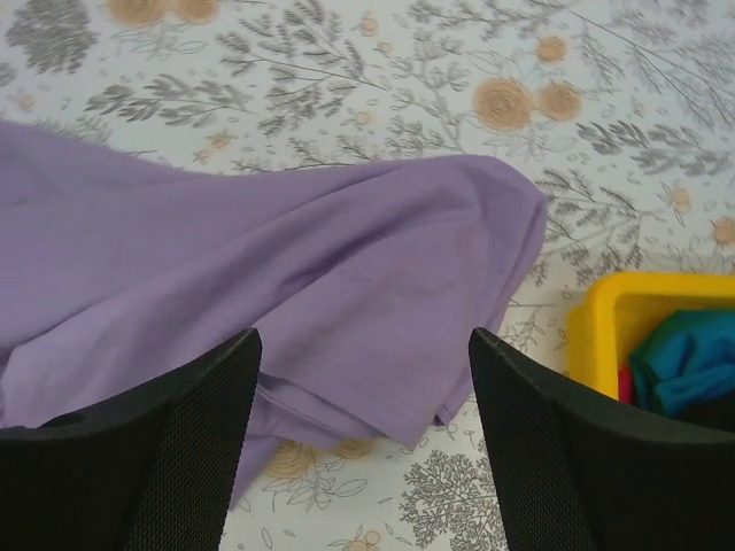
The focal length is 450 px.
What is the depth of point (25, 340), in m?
0.237
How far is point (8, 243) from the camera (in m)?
0.252
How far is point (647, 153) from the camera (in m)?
0.307
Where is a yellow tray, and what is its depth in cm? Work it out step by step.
Position in the image: (601, 349)
Edges: (569, 370), (692, 274)
Span in pixels = √((692 - 569)² + (370 - 274)²) = 156 px
True span ≈ 8.5 cm
Distance from the camera = focal length · true span / span in pixels = 450 · 8.5 / 156 = 24.5 cm
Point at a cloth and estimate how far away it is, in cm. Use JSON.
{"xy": [682, 366], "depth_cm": 24.8}
